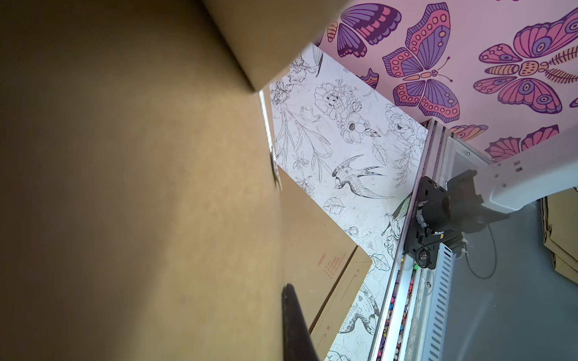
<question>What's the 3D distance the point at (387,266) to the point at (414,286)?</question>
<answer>6.2 centimetres</answer>
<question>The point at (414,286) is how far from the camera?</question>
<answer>44.5 centimetres</answer>
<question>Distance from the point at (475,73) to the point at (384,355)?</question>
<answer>60.5 centimetres</answer>
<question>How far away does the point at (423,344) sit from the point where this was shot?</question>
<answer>40.8 centimetres</answer>
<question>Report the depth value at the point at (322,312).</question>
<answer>37.0 centimetres</answer>
